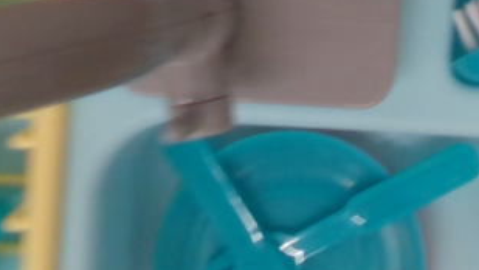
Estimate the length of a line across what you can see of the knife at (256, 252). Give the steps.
Actual size ~ 1.5 cm
Edge pixels: (237, 265), (272, 242)
Size in pixels = sqrt((272 - 237)**2 + (265 - 242)**2) = 42 px
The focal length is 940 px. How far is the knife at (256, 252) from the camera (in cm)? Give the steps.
Distance from the camera = focal length * actual size / size in pixels = 940 * 1.5 / 42 = 33.6 cm
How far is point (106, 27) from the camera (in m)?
0.16
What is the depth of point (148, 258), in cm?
34.7
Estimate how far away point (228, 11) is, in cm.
25.3
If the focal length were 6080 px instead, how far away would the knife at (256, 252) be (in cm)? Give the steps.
Distance from the camera = focal length * actual size / size in pixels = 6080 * 1.5 / 42 = 217.1 cm
